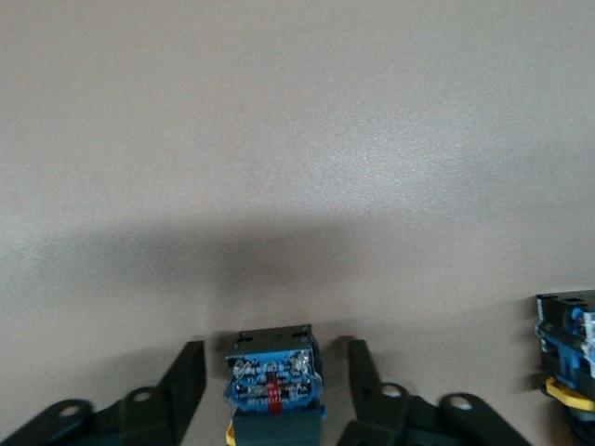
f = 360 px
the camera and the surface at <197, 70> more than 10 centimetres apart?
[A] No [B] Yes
B
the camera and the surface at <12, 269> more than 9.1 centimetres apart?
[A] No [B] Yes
B
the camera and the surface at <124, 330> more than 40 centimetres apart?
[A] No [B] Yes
A
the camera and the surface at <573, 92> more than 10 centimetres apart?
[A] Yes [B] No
A
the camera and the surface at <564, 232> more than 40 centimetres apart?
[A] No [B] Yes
A
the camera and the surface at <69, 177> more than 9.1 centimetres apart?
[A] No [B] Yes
B
